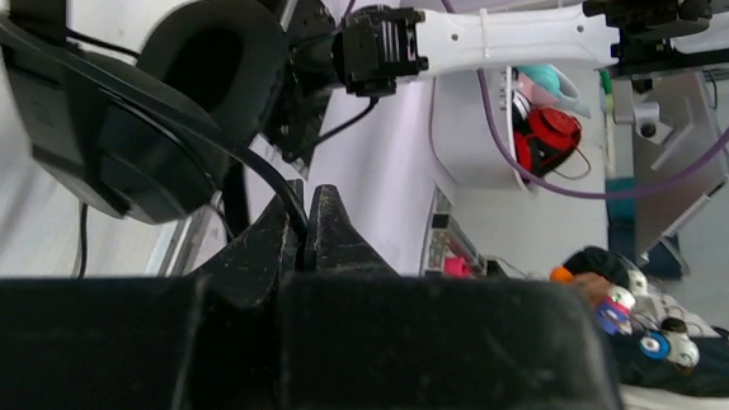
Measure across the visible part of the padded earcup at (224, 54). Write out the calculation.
True size ≈ 6.8 cm
Edges: (170, 14), (276, 93)
Apparent size = √((276 − 170)² + (93 − 14)²) = 132 px
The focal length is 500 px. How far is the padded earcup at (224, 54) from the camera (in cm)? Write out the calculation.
Depth = focal length × true size ÷ apparent size = 500 × 6.8 ÷ 132 = 25.8 cm
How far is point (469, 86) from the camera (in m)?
0.890
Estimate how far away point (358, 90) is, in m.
0.502
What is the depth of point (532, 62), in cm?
45.7
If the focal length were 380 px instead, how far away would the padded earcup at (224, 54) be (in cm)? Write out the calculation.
Depth = focal length × true size ÷ apparent size = 380 × 6.8 ÷ 132 = 19.6 cm
